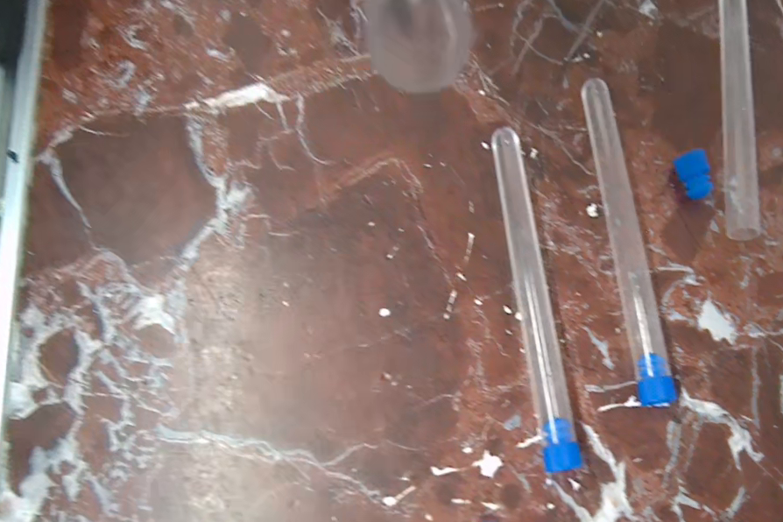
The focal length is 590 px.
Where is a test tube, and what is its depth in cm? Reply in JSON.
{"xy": [546, 370], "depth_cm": 27.1}
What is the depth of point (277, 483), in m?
0.264
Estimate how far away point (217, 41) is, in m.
0.335
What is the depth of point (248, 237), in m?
0.299
